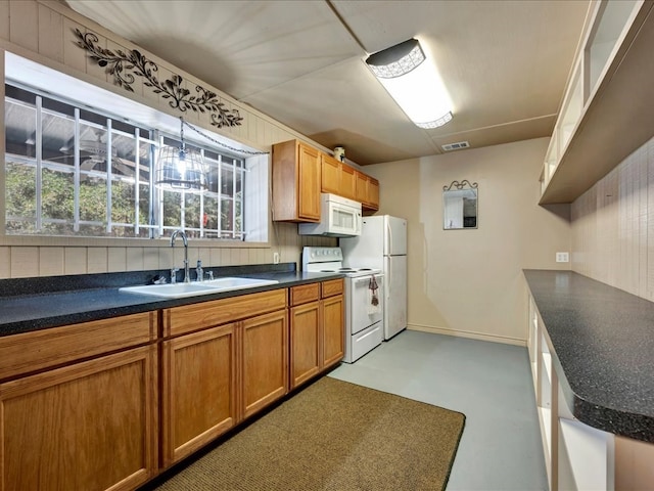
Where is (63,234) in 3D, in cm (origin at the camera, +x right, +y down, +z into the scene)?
(-154, -6, 178)

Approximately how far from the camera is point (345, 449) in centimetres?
173

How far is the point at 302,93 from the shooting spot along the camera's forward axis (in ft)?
8.17

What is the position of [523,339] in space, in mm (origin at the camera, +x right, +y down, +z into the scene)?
(2254, 1071, 3484)

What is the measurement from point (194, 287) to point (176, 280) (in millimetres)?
139

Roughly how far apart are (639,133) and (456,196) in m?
2.50

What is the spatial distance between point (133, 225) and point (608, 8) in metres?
2.65

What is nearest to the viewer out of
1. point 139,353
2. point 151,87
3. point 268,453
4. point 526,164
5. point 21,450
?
point 21,450

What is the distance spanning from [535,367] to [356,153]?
3018 millimetres

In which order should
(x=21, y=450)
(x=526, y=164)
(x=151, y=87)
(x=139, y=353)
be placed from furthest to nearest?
1. (x=526, y=164)
2. (x=151, y=87)
3. (x=139, y=353)
4. (x=21, y=450)

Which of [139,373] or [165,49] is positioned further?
[165,49]

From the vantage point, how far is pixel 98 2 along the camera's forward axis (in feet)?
5.11

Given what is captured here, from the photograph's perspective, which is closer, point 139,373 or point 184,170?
point 139,373

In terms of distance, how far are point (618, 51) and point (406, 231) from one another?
3.35 metres

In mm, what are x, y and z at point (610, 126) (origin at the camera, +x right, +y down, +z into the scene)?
(1217, -511, 1305)

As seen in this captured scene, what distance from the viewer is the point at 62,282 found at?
62.9 inches

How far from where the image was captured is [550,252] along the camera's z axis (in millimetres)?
3396

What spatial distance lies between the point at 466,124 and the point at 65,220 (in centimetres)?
337

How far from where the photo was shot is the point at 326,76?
87.2 inches

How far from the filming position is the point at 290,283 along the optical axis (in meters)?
2.28

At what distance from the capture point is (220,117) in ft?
8.10

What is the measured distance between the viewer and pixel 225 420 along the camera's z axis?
1.76 meters

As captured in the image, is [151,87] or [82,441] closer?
[82,441]
